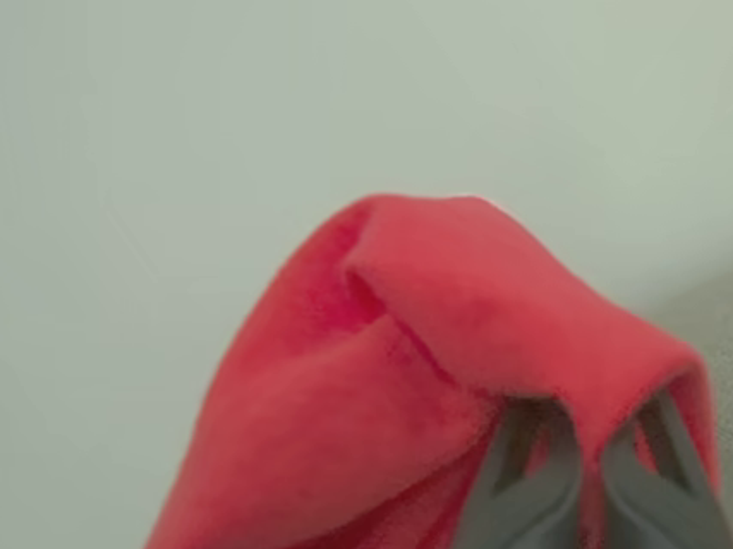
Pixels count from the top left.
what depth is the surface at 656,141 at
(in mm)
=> 658 millimetres
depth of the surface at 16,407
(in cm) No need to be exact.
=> 49 centimetres
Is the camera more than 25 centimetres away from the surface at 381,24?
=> yes
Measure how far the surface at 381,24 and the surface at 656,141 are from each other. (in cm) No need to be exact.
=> 28 centimetres
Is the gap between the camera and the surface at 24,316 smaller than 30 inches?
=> yes
